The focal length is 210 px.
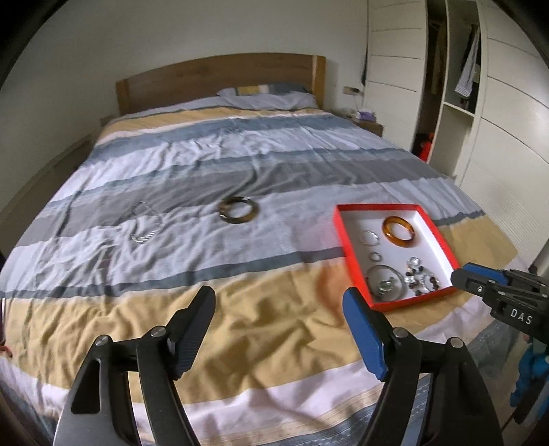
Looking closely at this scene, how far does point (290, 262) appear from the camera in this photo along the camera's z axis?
1.076 feet

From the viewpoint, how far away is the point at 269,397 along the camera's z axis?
0.587ft

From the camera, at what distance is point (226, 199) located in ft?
1.476

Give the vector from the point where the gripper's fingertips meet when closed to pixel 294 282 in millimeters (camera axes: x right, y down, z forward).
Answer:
(21, 35, 166)

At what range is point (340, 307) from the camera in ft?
0.899

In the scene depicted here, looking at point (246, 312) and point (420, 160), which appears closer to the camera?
point (246, 312)

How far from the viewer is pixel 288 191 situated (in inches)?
18.92

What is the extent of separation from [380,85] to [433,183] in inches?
62.29

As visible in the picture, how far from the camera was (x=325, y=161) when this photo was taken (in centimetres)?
61.8

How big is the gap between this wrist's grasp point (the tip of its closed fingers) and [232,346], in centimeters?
13.3

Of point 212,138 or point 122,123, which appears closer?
point 212,138

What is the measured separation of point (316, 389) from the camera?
189mm

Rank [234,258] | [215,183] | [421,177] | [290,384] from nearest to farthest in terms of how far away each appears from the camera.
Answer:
[290,384] → [234,258] → [215,183] → [421,177]

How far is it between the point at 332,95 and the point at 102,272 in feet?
7.137

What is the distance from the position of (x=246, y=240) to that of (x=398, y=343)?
12.50 inches

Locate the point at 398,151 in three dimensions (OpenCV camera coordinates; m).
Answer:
(0.499, -0.349, 0.741)

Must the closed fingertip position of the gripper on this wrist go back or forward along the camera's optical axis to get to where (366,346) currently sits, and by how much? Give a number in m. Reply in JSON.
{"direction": "back", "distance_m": 0.054}

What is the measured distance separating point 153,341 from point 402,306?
0.998 feet

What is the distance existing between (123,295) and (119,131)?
4.371ft

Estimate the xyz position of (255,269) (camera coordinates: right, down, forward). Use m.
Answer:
(-0.036, 0.054, 0.315)

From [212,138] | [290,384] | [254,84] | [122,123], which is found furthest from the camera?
[254,84]

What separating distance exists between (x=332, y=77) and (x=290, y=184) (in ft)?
5.919

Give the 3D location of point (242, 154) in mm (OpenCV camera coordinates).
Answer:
(-122, -263, 664)

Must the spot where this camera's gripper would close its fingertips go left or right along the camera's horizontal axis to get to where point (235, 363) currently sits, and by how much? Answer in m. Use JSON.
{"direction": "left", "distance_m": 0.049}

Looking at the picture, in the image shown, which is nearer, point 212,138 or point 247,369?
point 247,369

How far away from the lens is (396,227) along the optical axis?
15.54 inches

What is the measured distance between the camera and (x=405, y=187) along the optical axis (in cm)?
51.2
